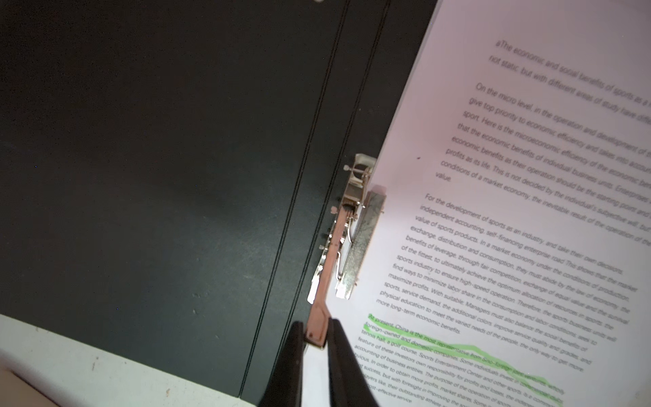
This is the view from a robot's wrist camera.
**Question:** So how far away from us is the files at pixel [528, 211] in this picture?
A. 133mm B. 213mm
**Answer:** A

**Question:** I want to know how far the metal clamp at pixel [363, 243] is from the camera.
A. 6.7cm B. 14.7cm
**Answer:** B

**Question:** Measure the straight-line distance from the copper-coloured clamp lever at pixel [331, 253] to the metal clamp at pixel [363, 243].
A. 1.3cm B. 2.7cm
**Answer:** B

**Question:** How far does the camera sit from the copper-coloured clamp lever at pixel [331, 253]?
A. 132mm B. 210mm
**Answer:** A

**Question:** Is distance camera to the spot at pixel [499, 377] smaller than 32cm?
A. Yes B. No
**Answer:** A

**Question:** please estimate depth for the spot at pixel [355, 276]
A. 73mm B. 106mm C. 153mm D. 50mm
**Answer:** C

